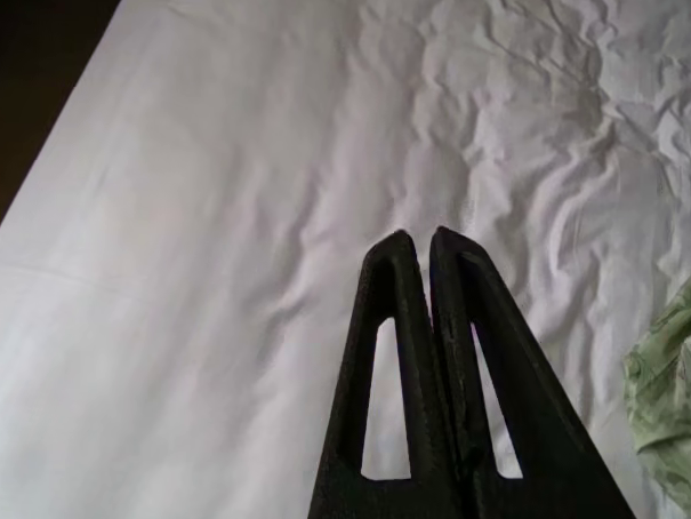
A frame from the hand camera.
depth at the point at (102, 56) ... 66.7 centimetres.
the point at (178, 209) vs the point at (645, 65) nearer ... The point at (178, 209).
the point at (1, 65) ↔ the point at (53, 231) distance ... 92.1 centimetres.
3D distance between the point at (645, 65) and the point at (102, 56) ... 53.9 centimetres.
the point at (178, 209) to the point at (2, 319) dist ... 15.5 centimetres.
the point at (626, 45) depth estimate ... 77.1 centimetres.
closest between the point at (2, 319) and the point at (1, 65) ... The point at (2, 319).
